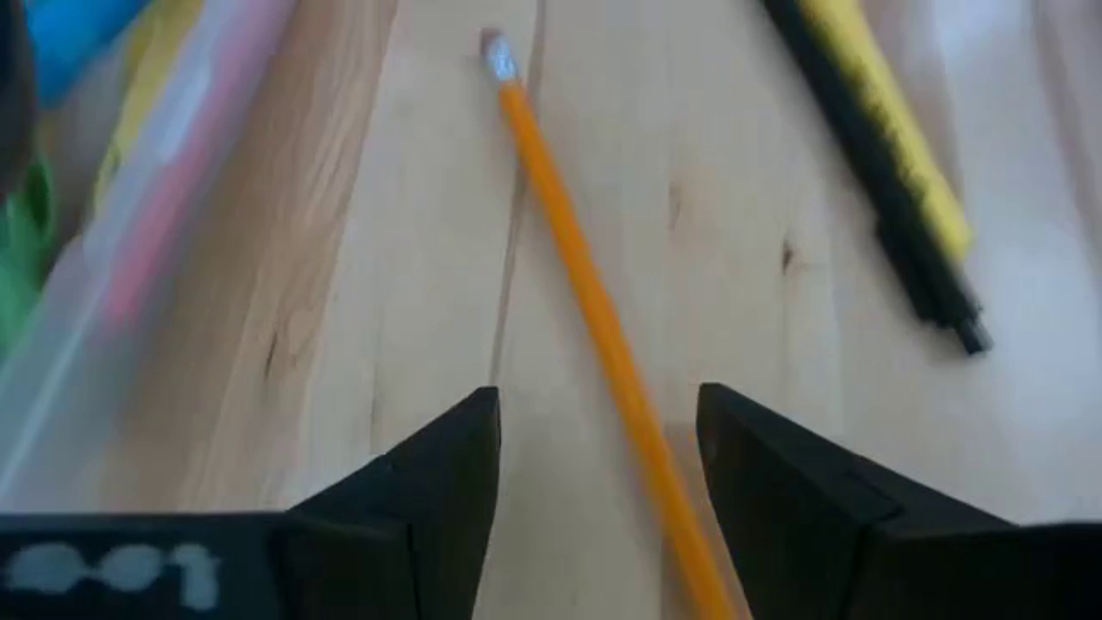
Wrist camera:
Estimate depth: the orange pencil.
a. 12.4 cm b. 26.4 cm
a.
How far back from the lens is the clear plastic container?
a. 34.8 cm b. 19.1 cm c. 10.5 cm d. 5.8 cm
c.
